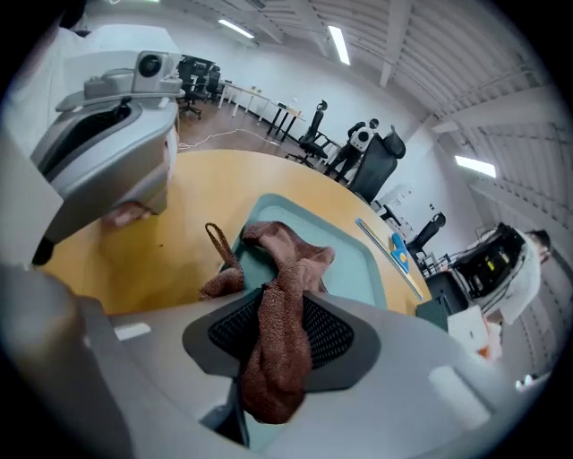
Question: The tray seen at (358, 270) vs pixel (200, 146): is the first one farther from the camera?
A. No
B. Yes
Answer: A. No

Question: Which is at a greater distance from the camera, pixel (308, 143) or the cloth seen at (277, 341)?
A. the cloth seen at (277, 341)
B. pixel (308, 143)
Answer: B. pixel (308, 143)

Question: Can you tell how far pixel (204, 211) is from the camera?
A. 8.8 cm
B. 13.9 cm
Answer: B. 13.9 cm

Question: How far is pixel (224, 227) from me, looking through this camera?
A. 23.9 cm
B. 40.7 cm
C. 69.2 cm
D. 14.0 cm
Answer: D. 14.0 cm

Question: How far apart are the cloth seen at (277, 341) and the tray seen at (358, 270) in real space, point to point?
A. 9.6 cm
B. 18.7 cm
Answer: B. 18.7 cm

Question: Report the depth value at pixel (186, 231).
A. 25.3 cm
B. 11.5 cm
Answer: B. 11.5 cm

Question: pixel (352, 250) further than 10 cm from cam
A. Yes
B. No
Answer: A. Yes

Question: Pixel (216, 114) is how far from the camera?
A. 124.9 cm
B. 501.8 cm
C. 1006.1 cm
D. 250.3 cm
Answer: D. 250.3 cm

